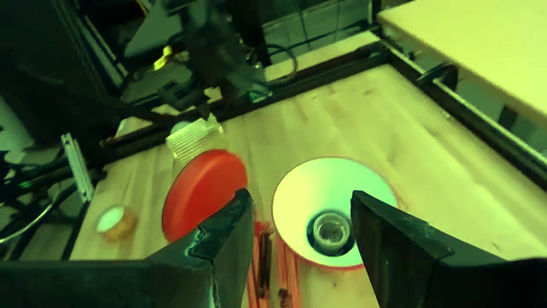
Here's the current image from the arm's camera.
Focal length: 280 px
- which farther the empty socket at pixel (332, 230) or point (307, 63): Point (307, 63).
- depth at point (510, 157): 39.0 centimetres.
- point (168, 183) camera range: 55.8 centimetres.
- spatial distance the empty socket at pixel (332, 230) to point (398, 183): 16.2 centimetres.
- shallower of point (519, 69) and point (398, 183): Point (398, 183).
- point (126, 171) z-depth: 62.5 centimetres.
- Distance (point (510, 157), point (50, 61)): 291.4 centimetres.
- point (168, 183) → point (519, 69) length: 74.1 centimetres.
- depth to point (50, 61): 218.5 centimetres.
